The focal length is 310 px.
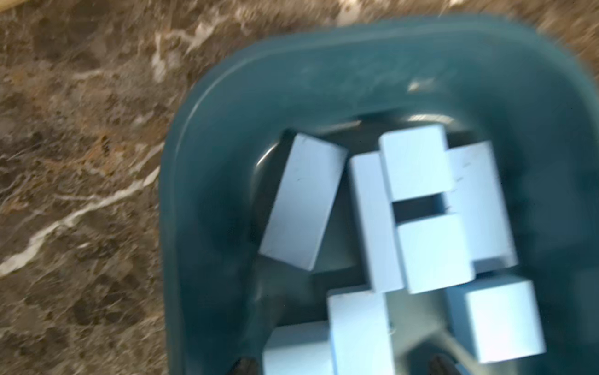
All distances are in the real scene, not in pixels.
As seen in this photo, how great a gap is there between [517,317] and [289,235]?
0.363 feet

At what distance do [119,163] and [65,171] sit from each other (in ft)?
0.100

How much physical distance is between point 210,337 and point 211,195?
5.4 cm

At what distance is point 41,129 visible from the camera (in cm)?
19.8

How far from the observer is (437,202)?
0.155m

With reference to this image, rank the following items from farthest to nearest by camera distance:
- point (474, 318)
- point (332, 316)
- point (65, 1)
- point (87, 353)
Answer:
point (65, 1) → point (87, 353) → point (332, 316) → point (474, 318)

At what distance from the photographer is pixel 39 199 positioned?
0.634ft

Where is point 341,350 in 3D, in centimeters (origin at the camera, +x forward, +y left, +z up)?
(14.8, -2.1, -7.4)

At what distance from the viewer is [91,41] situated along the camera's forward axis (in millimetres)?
200

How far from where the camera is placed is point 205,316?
0.126 metres

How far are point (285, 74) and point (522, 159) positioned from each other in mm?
117

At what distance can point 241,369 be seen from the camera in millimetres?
88

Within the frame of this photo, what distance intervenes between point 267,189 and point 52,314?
13.3 centimetres

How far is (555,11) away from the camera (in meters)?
0.171

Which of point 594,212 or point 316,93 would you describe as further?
point 316,93

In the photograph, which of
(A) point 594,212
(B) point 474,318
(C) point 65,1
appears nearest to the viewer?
(A) point 594,212

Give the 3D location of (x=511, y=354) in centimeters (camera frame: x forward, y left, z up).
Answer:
(12.5, -9.4, -6.9)

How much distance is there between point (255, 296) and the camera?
167 millimetres

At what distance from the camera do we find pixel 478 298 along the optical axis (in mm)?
129

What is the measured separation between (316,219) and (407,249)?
0.154 feet

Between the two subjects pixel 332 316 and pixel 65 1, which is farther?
pixel 65 1

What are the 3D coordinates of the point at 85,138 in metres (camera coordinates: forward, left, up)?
(0.194, 0.120, 0.026)

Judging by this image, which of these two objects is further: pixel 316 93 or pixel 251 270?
pixel 251 270
